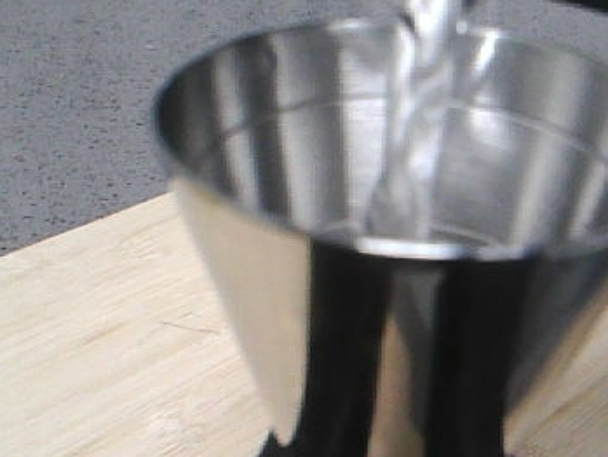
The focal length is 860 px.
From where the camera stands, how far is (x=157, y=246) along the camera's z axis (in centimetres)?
32.3

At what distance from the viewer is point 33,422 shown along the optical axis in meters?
0.255

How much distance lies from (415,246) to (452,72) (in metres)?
0.041

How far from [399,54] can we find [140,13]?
0.480 m

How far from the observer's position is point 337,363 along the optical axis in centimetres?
7.3

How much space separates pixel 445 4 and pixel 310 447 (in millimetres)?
47

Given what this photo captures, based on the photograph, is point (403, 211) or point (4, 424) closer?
point (403, 211)

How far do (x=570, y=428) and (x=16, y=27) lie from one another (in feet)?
1.358

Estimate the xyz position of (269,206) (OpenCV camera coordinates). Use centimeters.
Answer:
(-0.4, -0.3, 10.4)

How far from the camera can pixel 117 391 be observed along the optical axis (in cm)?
26.4

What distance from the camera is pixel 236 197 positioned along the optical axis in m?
0.099

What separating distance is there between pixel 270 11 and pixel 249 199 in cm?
47.4

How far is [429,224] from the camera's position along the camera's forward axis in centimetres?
10.8

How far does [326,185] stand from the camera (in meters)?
0.107

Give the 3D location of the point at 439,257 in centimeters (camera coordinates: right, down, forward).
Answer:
(1.0, 0.2, 6.2)

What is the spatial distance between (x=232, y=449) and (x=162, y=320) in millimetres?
61

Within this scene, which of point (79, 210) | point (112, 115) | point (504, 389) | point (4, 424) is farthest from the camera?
point (112, 115)

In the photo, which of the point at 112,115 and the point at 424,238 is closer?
the point at 424,238

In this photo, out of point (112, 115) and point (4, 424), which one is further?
point (112, 115)

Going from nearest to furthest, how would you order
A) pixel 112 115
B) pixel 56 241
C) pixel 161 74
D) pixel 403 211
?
pixel 403 211
pixel 56 241
pixel 112 115
pixel 161 74

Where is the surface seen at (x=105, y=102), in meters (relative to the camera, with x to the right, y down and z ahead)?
(-0.101, -0.064, 0.453)

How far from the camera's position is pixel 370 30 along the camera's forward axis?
10.5 centimetres

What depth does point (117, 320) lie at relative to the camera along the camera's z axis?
291 mm
